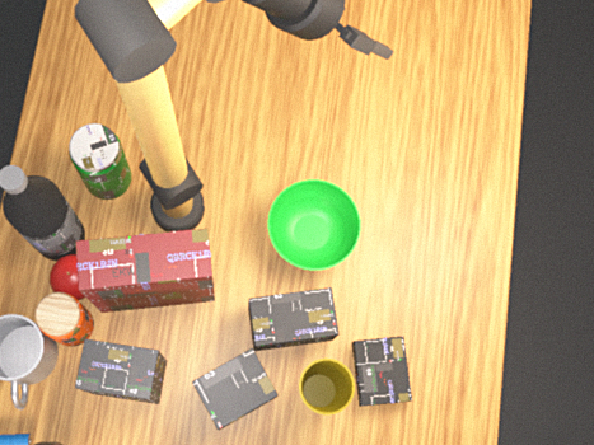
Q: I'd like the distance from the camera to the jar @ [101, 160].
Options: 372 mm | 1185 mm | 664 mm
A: 1185 mm
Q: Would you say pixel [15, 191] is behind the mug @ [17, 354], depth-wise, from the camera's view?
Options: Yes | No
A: No
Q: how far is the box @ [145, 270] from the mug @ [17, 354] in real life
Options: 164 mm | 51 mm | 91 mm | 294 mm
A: 294 mm
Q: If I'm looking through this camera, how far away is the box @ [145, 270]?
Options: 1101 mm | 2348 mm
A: 1101 mm
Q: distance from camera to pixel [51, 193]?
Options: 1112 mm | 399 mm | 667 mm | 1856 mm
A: 1112 mm
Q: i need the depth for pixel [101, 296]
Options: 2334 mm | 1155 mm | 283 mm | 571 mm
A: 1155 mm
